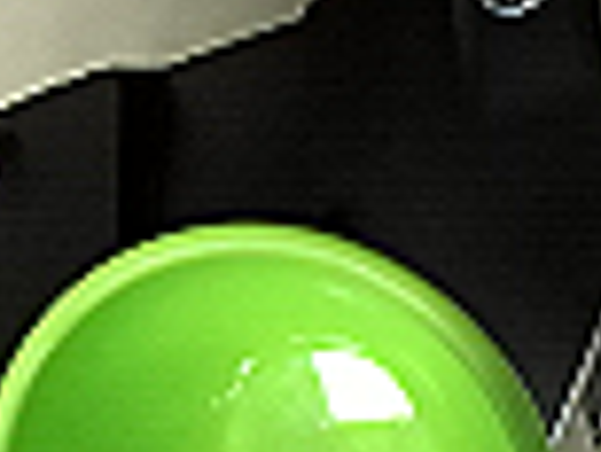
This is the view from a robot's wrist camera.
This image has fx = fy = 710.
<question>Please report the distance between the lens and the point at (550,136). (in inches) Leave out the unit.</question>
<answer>17.3</answer>
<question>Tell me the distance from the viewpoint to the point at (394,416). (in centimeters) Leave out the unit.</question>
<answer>17.3</answer>
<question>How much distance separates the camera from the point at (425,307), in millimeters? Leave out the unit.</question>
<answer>154</answer>
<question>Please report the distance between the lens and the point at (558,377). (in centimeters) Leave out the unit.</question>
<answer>39.5</answer>
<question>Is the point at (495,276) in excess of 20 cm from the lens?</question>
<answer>yes</answer>
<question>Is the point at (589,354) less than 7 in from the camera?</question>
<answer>no</answer>
